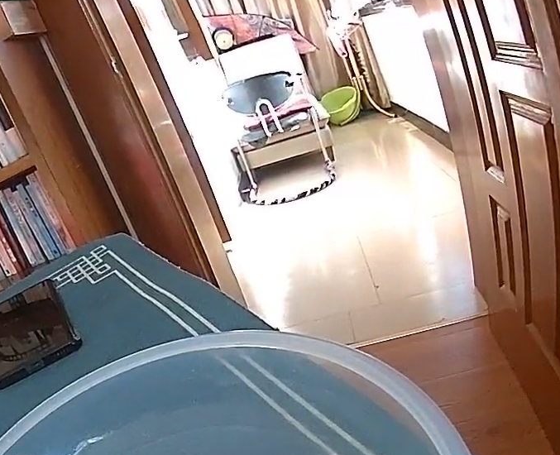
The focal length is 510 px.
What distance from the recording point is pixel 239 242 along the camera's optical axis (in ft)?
8.450

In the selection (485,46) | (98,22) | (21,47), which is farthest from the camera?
(98,22)

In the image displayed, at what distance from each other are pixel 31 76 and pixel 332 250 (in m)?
1.492

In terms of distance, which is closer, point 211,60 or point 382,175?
point 382,175

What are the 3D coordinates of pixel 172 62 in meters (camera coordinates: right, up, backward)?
(-0.474, 0.803, -2.317)

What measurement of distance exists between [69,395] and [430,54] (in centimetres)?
127.0

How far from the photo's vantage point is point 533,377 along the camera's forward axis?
99.3 cm

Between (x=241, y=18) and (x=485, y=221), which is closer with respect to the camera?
(x=485, y=221)

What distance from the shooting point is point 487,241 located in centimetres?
122.0

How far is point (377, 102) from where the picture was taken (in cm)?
443.0

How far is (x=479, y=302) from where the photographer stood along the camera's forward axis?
1.505m

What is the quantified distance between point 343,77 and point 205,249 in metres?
3.642

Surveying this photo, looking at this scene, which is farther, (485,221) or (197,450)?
(485,221)

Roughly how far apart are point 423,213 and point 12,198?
1.766 m

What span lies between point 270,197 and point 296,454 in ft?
9.544

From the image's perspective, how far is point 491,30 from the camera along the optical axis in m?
0.781

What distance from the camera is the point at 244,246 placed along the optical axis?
2509 millimetres

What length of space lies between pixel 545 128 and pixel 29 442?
30.59 inches

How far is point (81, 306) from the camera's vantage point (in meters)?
0.413

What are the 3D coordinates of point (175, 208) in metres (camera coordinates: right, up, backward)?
(-0.256, 0.048, -1.248)

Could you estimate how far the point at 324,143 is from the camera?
3310mm

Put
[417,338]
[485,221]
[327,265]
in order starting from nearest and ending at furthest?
[485,221], [417,338], [327,265]

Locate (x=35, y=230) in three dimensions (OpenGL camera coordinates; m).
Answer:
(-0.555, 0.009, -1.080)
